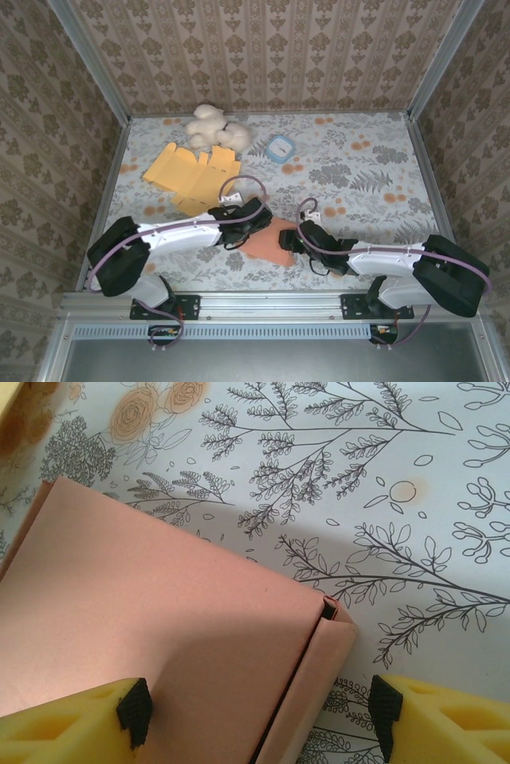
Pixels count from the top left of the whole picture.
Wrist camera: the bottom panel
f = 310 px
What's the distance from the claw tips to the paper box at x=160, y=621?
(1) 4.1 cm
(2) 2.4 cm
(1) 4.1 cm
